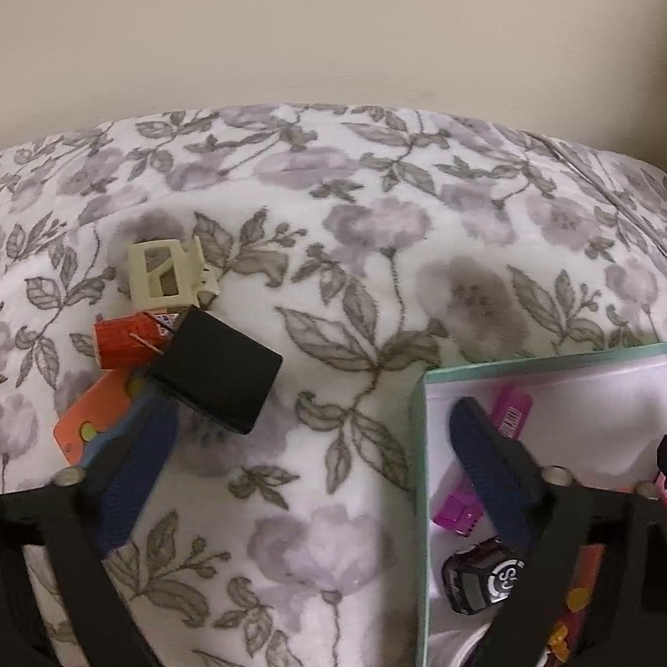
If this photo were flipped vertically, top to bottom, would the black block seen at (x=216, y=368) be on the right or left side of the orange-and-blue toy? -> right
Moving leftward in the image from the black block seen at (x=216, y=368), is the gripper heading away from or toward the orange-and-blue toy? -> toward
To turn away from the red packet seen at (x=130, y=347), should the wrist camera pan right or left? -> right
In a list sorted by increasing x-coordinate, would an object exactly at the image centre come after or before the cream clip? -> after
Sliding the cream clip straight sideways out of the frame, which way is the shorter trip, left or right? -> left
